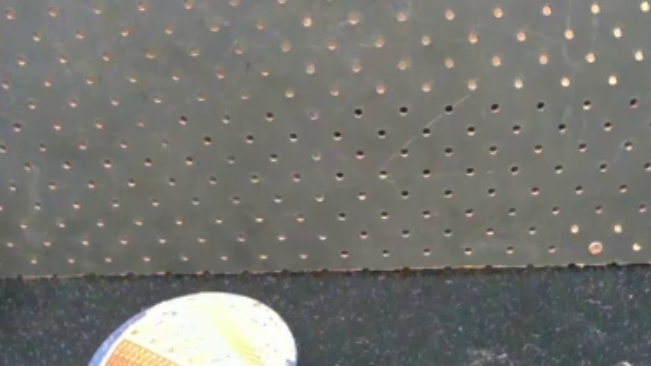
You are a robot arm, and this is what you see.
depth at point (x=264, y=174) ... 0.348 m
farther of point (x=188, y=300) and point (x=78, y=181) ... point (x=78, y=181)
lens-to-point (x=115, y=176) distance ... 0.359 m
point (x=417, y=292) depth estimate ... 0.342 m
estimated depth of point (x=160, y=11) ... 0.322 m
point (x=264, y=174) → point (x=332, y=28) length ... 0.095 m
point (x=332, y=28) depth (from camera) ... 0.314 m
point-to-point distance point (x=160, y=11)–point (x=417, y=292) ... 0.220 m
